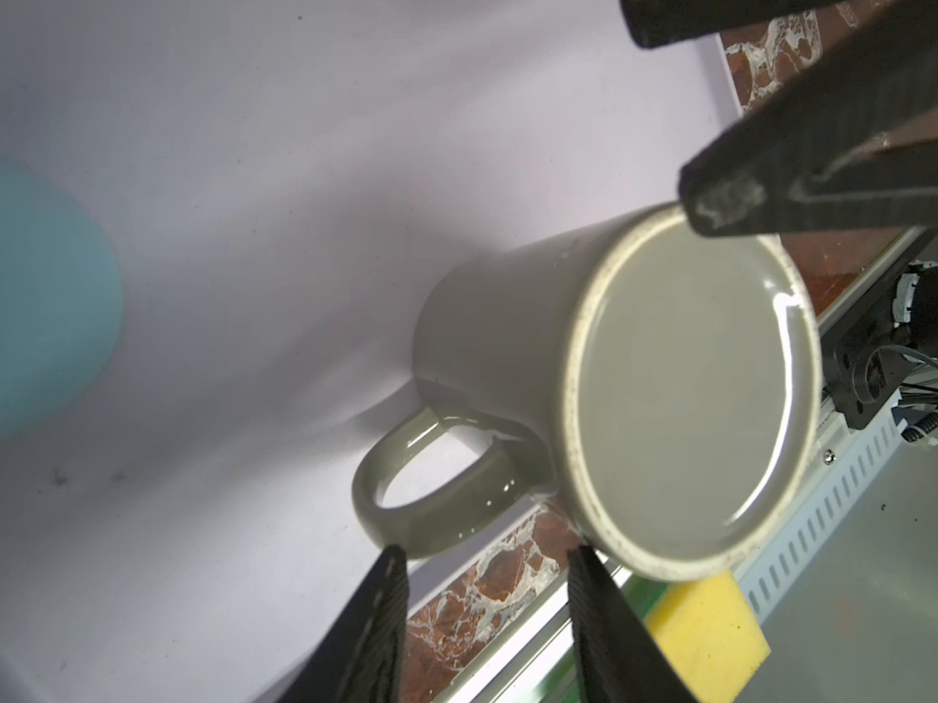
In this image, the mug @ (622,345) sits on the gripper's right.
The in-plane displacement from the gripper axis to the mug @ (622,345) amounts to 26 millimetres to the right and 49 millimetres up.
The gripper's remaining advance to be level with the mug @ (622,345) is 8 millimetres.
